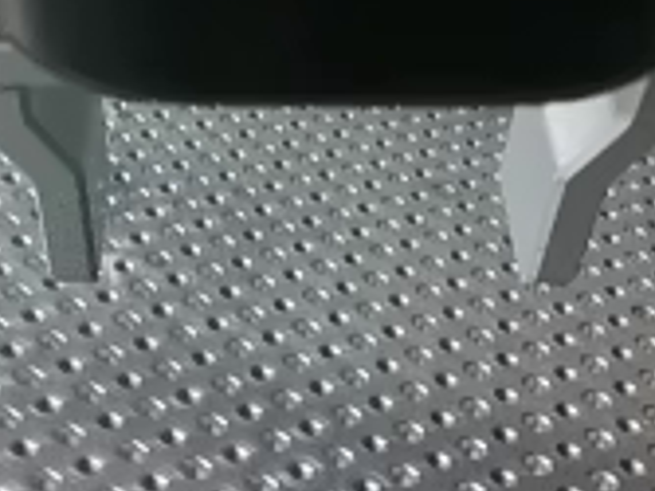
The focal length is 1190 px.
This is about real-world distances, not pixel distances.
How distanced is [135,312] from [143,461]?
0.071m

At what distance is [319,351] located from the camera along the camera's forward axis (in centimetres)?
41.2

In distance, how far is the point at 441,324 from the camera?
43.5 cm

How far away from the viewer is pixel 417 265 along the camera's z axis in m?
0.465

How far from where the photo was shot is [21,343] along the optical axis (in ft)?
1.264

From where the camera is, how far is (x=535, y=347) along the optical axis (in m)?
0.437

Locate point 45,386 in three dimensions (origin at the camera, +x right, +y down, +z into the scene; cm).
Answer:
(-8.8, 4.4, 36.9)

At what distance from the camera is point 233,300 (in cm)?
42.5

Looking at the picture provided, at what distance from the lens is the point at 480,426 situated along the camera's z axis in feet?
1.289

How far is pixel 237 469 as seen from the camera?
1.167ft

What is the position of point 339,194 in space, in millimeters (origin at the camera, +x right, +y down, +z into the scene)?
(5, -21, 499)

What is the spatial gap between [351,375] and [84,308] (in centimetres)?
9.4

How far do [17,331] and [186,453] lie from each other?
7.6 centimetres

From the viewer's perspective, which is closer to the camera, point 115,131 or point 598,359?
point 598,359

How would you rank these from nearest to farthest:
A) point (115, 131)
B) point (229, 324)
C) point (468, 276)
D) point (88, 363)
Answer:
point (88, 363)
point (229, 324)
point (468, 276)
point (115, 131)

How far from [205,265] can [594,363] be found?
144mm

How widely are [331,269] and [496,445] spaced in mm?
102

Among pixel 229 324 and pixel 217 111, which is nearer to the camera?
pixel 229 324

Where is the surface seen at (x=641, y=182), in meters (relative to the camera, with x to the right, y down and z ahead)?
(0.141, -0.029, 0.554)

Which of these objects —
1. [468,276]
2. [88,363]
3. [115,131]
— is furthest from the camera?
[115,131]

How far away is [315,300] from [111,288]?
0.247 ft

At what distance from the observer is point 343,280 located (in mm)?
448
